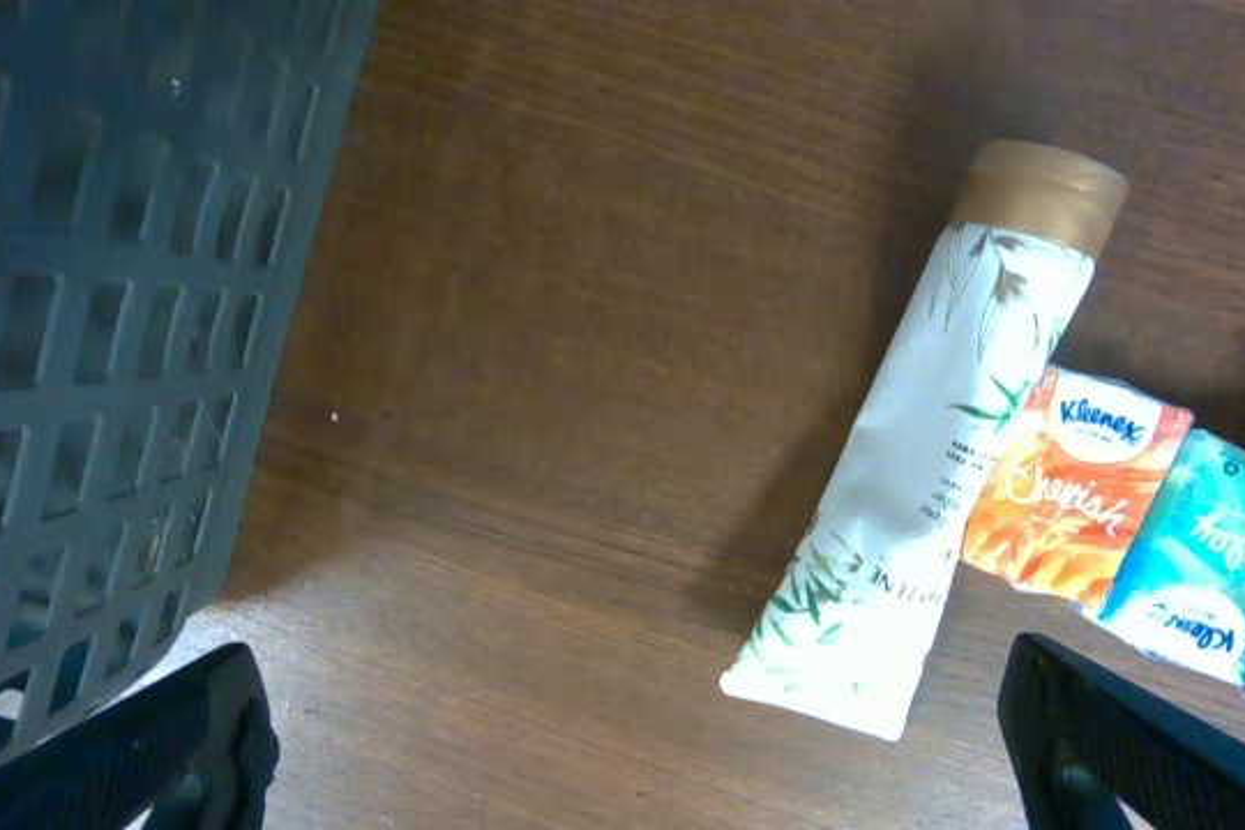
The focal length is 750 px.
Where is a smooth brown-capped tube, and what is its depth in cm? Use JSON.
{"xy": [1043, 192], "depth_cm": 23.1}
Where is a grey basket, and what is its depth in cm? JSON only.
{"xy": [121, 127], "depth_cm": 17.3}
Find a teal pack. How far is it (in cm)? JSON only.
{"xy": [1243, 517], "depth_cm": 24.4}
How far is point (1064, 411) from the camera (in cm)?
25.3
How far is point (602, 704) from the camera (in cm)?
30.4
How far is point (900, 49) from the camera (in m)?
0.28
